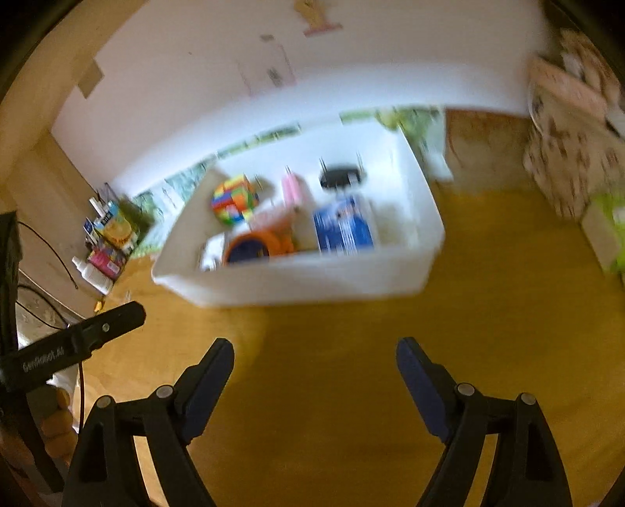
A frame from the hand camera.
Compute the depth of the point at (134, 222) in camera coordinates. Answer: 48.1 cm
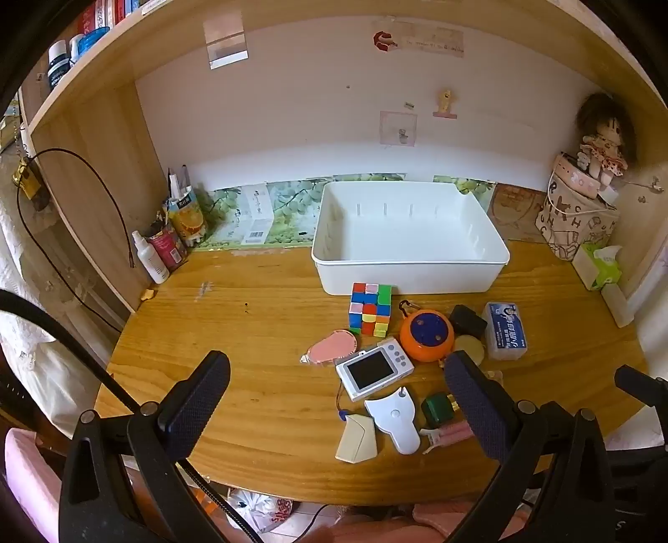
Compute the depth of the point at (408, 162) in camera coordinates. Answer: 46.8 cm
